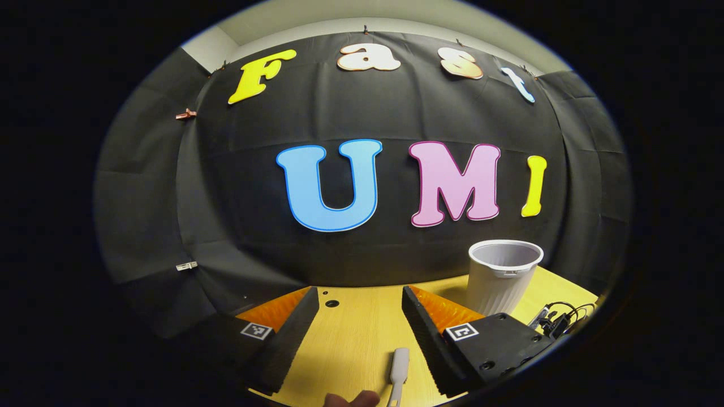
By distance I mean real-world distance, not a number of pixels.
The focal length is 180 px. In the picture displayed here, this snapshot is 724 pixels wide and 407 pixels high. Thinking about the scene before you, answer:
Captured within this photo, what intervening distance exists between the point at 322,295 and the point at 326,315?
0.346 feet

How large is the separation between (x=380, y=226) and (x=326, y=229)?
16.7cm

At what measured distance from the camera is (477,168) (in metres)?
0.469

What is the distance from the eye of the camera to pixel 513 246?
0.385m

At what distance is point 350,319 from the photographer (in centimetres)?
48.7

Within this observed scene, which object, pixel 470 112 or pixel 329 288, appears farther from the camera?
pixel 329 288

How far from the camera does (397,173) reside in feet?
1.637

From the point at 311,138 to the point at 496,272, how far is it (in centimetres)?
62.0

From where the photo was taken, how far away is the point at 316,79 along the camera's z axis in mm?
452

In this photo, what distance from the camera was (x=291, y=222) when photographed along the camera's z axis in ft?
1.811

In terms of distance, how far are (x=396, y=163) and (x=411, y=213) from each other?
173 millimetres

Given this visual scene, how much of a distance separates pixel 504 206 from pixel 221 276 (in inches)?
44.06

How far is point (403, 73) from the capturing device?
432mm

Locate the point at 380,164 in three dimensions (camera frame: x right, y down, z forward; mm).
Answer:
(54, -137, 497)

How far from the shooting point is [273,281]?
61.8 centimetres

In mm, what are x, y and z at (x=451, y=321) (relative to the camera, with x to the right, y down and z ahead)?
(47, 69, 68)

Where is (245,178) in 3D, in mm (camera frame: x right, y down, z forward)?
(-402, -112, 528)

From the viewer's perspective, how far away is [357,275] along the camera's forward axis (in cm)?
59.7

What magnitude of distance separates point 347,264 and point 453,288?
0.430 m
